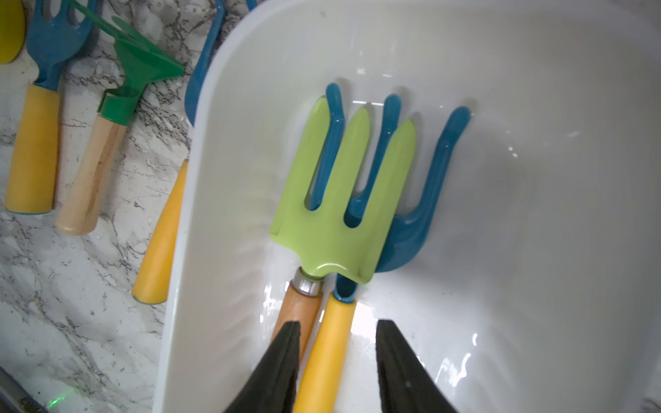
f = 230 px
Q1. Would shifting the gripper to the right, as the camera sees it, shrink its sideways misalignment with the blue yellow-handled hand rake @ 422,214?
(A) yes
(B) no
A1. A

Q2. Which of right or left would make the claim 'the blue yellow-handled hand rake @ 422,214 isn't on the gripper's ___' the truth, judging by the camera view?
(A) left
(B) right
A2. A

